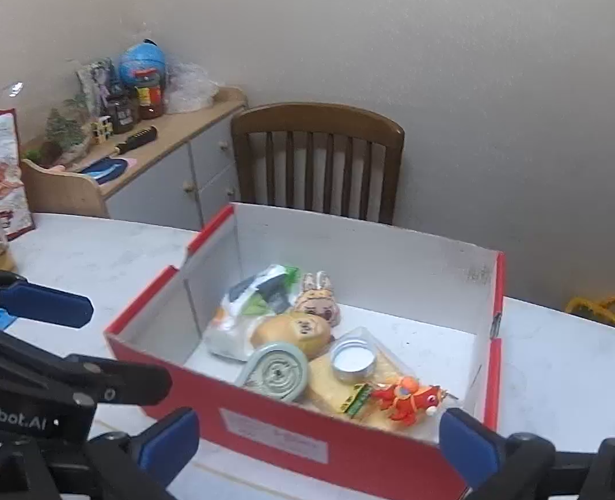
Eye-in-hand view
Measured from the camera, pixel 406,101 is 41.0 inches away.
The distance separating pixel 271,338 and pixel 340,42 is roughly 35.3 inches.
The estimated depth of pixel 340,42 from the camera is 39.7 inches.
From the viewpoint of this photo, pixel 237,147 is 44.7 inches away.
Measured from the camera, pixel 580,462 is 2.8 inches away.
